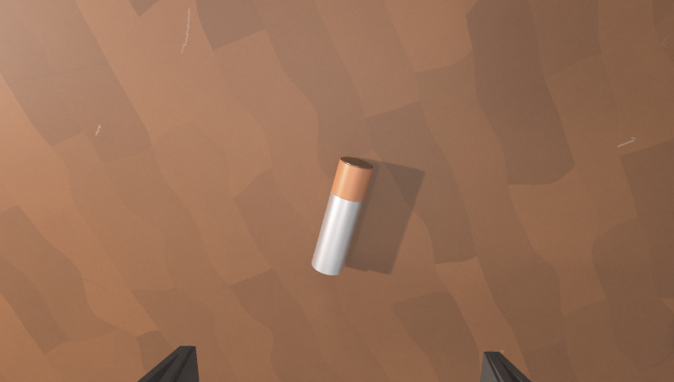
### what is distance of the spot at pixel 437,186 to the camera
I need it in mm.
187 millimeters

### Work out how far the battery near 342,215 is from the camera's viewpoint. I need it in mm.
177 millimeters

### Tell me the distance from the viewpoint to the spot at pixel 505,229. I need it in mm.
192 millimeters

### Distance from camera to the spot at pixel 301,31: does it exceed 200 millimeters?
no

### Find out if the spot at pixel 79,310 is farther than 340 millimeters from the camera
no

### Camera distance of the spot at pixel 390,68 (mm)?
172 millimeters

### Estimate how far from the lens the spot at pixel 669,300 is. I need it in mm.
201 millimeters

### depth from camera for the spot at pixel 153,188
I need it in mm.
191 millimeters

